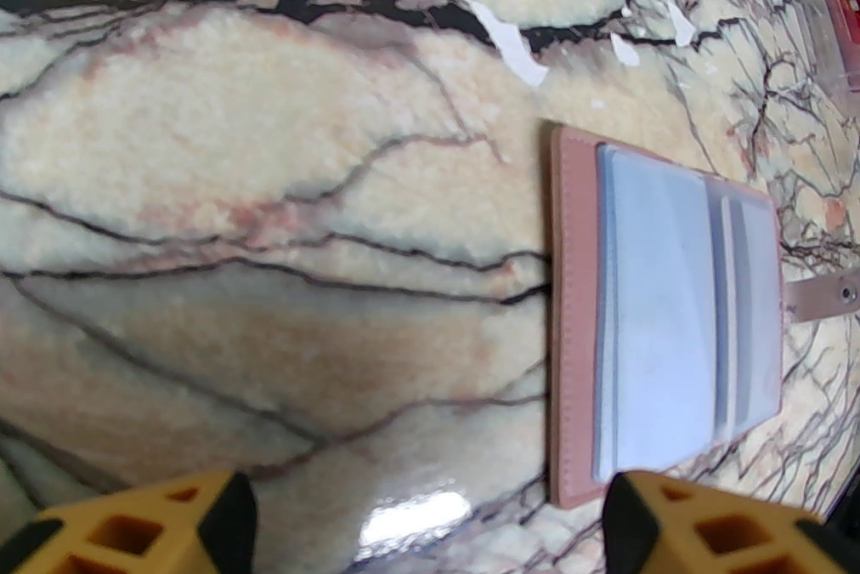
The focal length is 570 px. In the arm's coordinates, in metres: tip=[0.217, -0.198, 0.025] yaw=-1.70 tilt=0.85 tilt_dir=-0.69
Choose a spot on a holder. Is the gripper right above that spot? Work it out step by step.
Holder: at (663, 312)
Where the gripper would land: (348, 462)
Error right in the picture ≈ 0.097 m
Error up in the picture ≈ 0.031 m
Picture right, in the arm's axes = (cos(yaw), sin(yaw)) = (cos(-1.70), sin(-1.70)) = (-0.129, -0.992)
Picture up, in the arm's axes = (-sin(yaw), cos(yaw)) = (0.992, -0.129)
Move = error right · picture right + error up · picture up = 0.097 · (-0.129, -0.992) + 0.031 · (0.992, -0.129) = (0.018, -0.100) m
New position = tip + move = (0.217, -0.198) + (0.018, -0.100) = (0.235, -0.298) m
Length of the move = √(0.018² + (-0.100)²) = 0.102 m
Lined up (within 0.02 m)? 0.102 ≥ 0.02, so no
